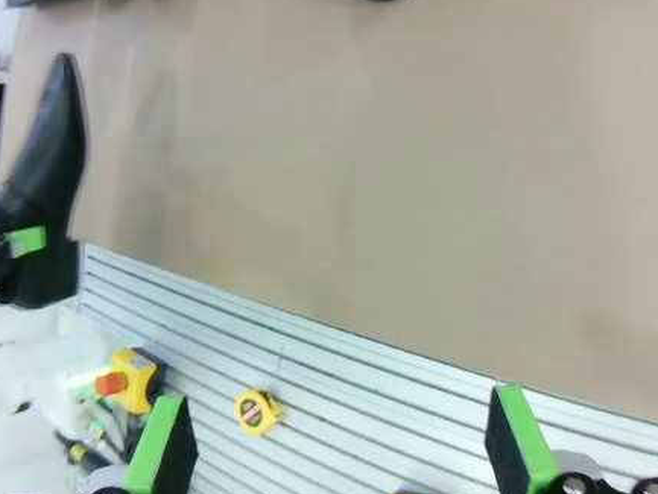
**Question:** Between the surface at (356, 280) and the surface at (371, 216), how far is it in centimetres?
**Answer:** The distance from the surface at (371, 216) to the surface at (356, 280) is 5.7 centimeters.

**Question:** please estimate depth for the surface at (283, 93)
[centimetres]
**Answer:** The distance between the lens and the surface at (283, 93) is 51.0 centimeters.

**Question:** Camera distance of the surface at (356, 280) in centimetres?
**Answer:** From where the picture was taken, the surface at (356, 280) is about 47.4 centimeters away.

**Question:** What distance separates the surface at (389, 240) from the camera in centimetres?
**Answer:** The surface at (389, 240) appears at a camera distance of 45.5 centimeters.

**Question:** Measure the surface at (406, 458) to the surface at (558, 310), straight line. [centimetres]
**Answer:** The direct distance between the surface at (406, 458) and the surface at (558, 310) works out to 30.7 centimeters.

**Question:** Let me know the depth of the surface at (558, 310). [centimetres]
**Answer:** The surface at (558, 310) sits 38.0 centimeters from the camera.

